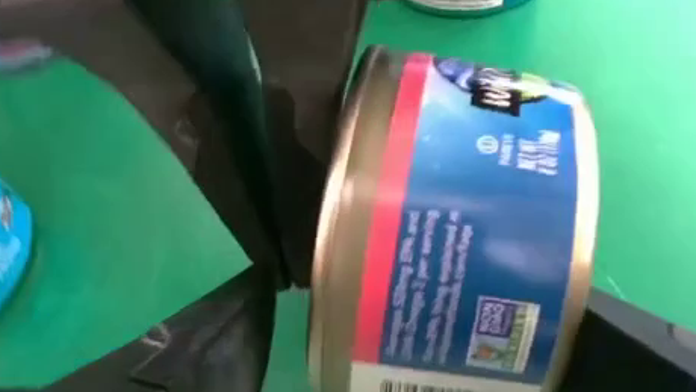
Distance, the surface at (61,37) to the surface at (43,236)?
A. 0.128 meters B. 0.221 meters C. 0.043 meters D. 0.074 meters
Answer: A
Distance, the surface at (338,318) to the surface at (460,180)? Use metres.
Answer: 0.030 meters
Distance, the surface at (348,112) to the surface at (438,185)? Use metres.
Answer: 0.020 meters
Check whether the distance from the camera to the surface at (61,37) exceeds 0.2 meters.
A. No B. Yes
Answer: A
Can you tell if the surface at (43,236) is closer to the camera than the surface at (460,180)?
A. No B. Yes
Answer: A
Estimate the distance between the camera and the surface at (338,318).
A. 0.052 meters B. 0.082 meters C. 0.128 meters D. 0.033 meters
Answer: B
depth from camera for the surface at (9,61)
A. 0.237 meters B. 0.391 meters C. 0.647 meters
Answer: A
